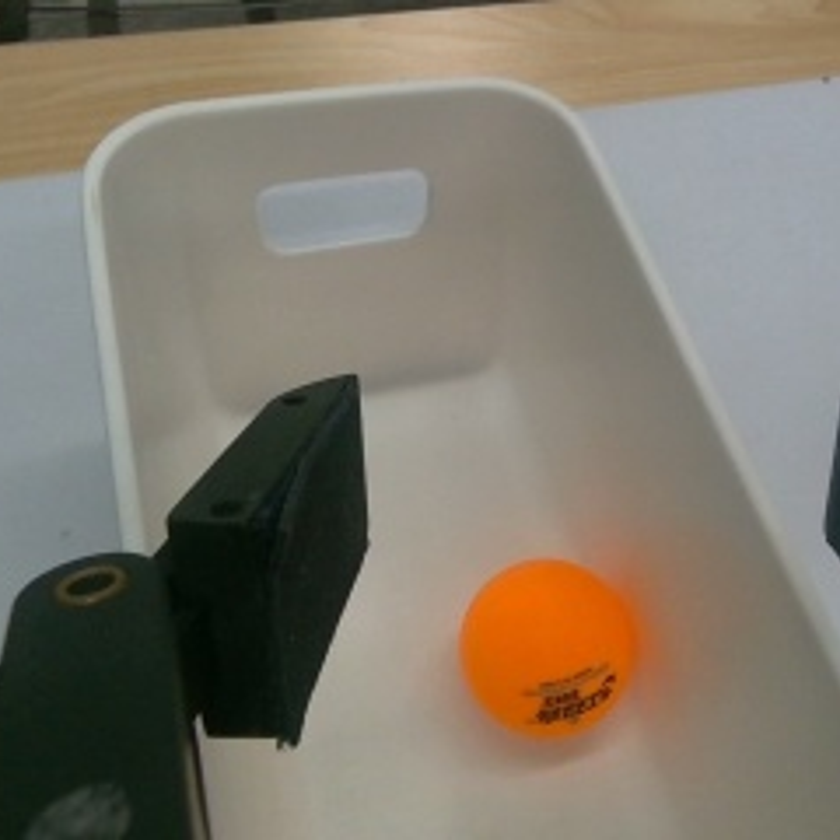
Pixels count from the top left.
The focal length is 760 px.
Prompt: Would the orange ball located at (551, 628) turn out too wide for fingers spreading to 0.06 metres?
Response: no

Prompt: In the wrist camera's frame, what's the left/right, up/down and forward/back translation from the orange ball located at (551, 628) to the white bin located at (446, 201)? Give it in m.
Response: 0.025 to the left / 0.102 up / 0.014 forward

